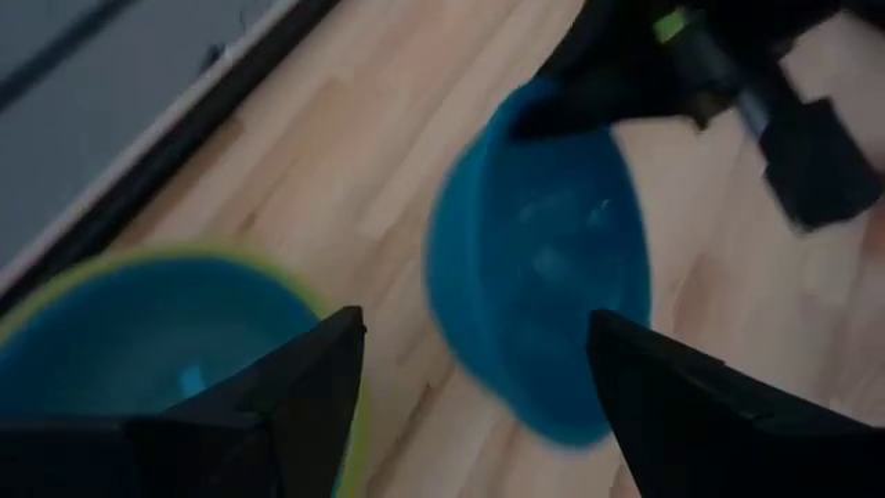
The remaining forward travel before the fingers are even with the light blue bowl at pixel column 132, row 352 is 13 centimeters.
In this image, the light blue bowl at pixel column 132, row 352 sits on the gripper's left.
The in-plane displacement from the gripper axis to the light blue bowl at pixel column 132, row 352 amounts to 20 centimeters to the left and 9 centimeters down.
